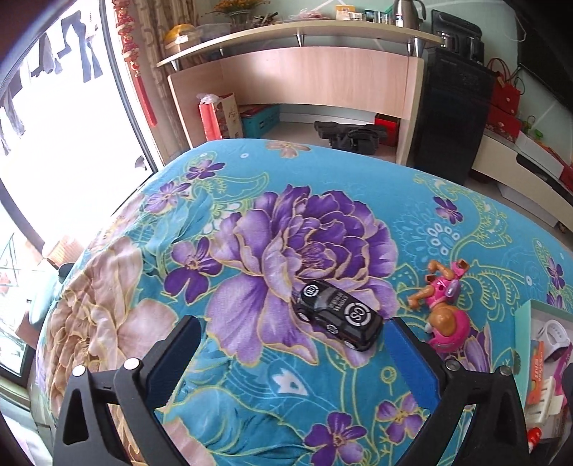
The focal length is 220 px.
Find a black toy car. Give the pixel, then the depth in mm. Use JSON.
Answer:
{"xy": [336, 314], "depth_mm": 150}

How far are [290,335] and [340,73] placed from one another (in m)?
1.322

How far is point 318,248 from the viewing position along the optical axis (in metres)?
0.217

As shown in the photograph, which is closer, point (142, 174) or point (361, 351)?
point (361, 351)

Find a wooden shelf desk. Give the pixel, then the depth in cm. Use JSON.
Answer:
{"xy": [304, 82], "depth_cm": 102.7}

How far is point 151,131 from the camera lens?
0.986 m

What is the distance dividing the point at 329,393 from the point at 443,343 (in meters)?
0.095

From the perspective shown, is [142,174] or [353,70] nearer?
[353,70]

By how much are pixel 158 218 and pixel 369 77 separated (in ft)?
4.082

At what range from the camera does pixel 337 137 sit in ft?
3.274

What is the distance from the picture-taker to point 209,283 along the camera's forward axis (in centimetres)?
20.0

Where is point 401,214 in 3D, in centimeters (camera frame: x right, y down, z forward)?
(13.0, -4.5, 23.1)

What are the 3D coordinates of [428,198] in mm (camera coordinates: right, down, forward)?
(180, -71, 241)

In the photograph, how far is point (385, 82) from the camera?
2.760ft

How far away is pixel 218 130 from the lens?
1075mm

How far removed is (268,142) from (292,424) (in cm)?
40.3

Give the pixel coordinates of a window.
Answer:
(53,143)

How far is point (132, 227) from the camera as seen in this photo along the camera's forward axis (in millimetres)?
246

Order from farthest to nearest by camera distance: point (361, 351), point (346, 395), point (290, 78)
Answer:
point (290, 78)
point (361, 351)
point (346, 395)

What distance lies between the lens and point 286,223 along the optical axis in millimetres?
239
